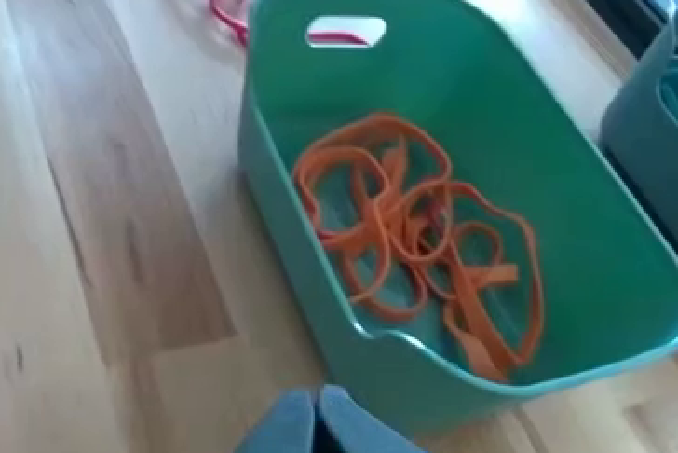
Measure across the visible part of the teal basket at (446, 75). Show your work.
Physical size ≈ 11.0 cm
Edge pixels: (279, 256), (572, 124)
Size in pixels = √((572 - 279)² + (256 - 124)²) = 321 px
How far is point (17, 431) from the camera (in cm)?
16.3
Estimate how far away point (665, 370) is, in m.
0.243
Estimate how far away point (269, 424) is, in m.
0.087
